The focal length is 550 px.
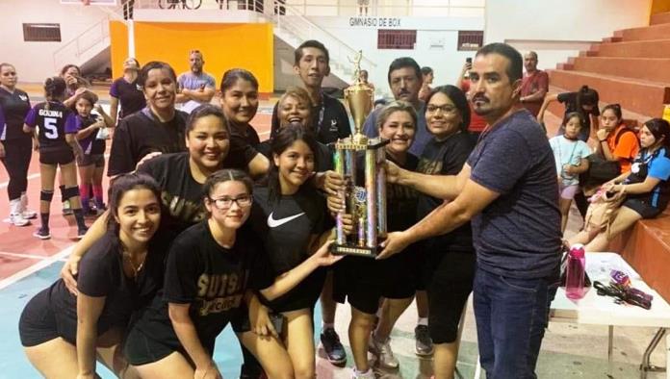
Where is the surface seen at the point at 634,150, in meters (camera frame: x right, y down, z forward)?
(2.71, -0.35, 5.00)

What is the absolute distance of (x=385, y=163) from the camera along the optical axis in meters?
2.53

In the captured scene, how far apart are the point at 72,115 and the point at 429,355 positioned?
4.40 meters

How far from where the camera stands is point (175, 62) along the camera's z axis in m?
19.2

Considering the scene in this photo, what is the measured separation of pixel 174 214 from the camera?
103 inches

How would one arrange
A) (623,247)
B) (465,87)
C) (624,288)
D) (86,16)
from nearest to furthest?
(624,288)
(623,247)
(465,87)
(86,16)

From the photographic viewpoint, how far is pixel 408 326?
13.5 feet

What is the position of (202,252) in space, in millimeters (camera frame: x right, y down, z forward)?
(-569, 271, 2379)

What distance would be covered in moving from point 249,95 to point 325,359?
1.75m

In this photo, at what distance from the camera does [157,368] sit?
2.48 metres

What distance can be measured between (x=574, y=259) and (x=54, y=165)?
523cm

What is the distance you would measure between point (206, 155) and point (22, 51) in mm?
23943

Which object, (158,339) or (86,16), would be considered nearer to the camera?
(158,339)

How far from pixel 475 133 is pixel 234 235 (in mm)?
1409

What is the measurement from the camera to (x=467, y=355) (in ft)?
12.1

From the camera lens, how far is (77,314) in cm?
245

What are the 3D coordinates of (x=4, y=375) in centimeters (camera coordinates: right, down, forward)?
(-198, 111, 331)

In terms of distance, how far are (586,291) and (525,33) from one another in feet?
51.7

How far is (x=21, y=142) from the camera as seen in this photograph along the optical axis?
6.06 metres

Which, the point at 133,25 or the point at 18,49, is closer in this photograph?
the point at 133,25

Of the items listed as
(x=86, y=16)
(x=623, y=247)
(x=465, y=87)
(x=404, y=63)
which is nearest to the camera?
(x=404, y=63)

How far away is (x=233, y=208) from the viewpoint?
2334 mm

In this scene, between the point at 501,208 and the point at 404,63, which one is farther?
the point at 404,63
